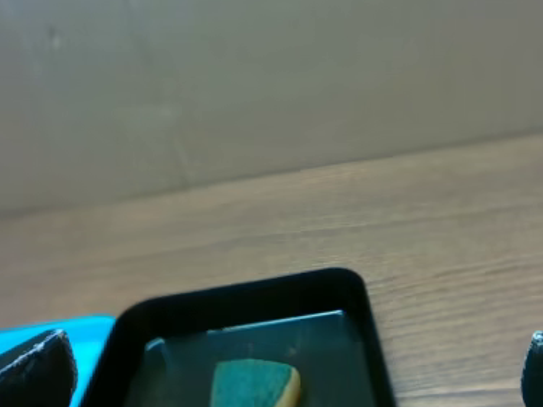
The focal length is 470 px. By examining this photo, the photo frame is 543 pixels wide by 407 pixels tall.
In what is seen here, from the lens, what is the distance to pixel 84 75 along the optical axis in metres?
0.578

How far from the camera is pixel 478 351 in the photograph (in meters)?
0.312

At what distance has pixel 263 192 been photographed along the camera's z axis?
23.54 inches

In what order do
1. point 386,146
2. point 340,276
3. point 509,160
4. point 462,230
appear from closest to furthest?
point 340,276 < point 462,230 < point 509,160 < point 386,146

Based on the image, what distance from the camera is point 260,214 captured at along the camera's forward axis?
54.8 cm

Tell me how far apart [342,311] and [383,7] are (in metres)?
0.352

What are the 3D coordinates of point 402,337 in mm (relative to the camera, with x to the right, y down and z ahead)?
(95, 97, 338)

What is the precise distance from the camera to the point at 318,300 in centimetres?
36.5

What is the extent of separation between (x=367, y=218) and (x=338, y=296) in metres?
0.150

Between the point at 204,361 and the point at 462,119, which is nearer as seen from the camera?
the point at 204,361

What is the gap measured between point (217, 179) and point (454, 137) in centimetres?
32.0

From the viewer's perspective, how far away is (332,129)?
0.600 metres

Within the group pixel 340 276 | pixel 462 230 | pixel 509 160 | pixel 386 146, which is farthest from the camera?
pixel 386 146

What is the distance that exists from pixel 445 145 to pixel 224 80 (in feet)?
0.977

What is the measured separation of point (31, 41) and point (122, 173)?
0.194 m

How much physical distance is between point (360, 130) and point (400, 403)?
1.244 feet

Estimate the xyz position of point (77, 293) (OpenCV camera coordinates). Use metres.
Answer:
(-0.192, 0.089, 0.478)

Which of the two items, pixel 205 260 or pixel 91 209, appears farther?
pixel 91 209

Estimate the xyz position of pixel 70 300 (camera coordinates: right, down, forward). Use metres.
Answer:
(-0.195, 0.095, 0.470)

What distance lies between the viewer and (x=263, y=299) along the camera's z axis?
366 mm

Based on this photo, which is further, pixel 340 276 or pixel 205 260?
pixel 205 260

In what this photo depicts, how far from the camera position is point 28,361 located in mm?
83

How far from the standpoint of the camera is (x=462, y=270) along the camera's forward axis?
38.7cm
